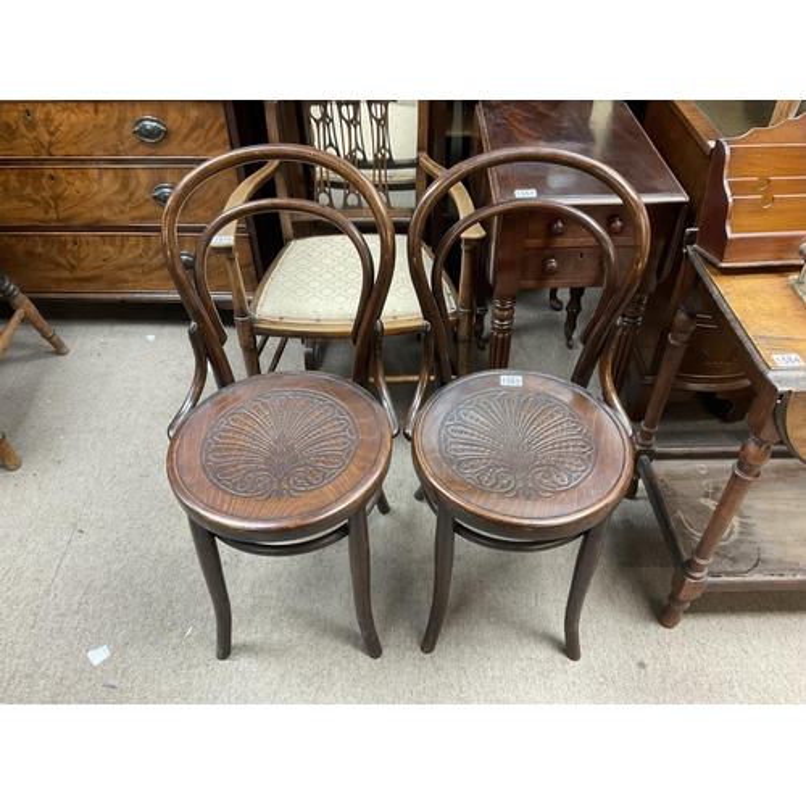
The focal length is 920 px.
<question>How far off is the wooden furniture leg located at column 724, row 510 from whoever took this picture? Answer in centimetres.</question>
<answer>161.9 cm</answer>
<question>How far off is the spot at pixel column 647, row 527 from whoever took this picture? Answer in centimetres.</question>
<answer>202.7 cm</answer>
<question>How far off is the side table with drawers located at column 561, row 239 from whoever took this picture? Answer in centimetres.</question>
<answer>182.7 cm</answer>
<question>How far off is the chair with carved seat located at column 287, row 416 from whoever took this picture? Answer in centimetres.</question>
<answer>162.3 cm</answer>
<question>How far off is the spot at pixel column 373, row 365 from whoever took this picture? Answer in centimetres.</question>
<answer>176.8 cm</answer>
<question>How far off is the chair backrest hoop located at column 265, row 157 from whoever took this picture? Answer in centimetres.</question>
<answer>161.5 cm</answer>
